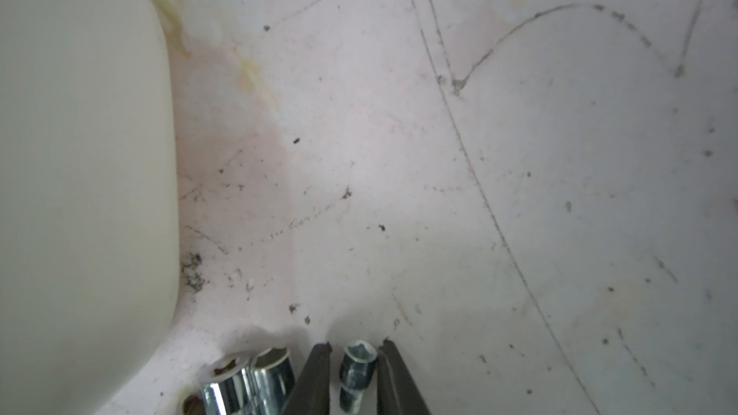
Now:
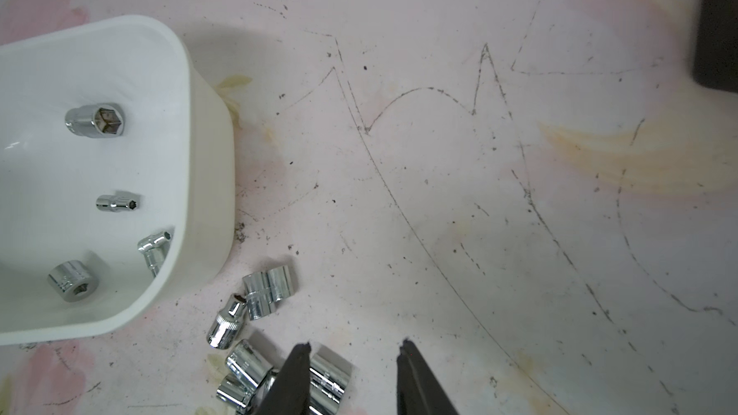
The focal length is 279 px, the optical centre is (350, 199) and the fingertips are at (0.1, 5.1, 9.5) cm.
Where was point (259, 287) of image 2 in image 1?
[231, 409]
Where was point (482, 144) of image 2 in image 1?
[687, 141]
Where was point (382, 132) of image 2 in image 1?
[489, 94]
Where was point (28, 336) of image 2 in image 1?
out of view
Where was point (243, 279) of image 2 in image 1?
[202, 384]
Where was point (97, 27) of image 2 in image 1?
out of view
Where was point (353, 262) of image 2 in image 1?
[414, 346]
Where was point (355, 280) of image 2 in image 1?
[417, 378]
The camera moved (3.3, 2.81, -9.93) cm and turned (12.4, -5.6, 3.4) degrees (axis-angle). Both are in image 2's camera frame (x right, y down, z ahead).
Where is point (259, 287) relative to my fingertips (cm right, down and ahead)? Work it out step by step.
Same point in image 1: (231, 409)
Lens distortion: small
Without the rotation = (231, 409) rotated by (-12.4, 5.6, -3.4) degrees = (256, 520)
Parallax in y = 520 - 287 = 233 px
Pixels from centre = 520 - 199 = 321 px
Depth = (focal length * move down - pixels from centre * move ahead) / parallax = (279 * 2.81 - 321 * (-9.93)) / 233 = (783.99 - (-3187.53)) / 233 = 3971.52 / 233 = 17.0 cm
Right of the camera ~ -5.6 cm
Down from the camera ~ 5.0 cm
From the fingertips = (right, down, depth) - fingertips = (-5.6, 5.0, 17.0) - (0.1, 5.1, 9.5) = (-5.7, -0.1, 7.5) cm
Between the fingers? no
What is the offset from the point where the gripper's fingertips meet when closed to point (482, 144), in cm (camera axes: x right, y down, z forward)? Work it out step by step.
Same point in image 1: (687, 141)
Lens distortion: small
Without the rotation = (687, 141) rotated by (-12.4, 5.6, -3.4) degrees = (747, 176)
Parallax in x = 747 - 482 = 265 px
Pixels from centre = 747 - 350 = 397 px
Depth = (focal length * move right - pixels from centre * move ahead) / parallax = (279 * 3.3 - 397 * (-9.93)) / 265 = (920.7 - (-3942.21)) / 265 = 4862.91 / 265 = 18.4 cm
Right of the camera ~ 8.7 cm
Down from the camera ~ -3.4 cm
From the fingertips = (right, down, depth) - fingertips = (8.7, -3.4, 18.4) - (0.1, 5.1, 9.5) = (8.6, -8.5, 8.9) cm
Between the fingers? no
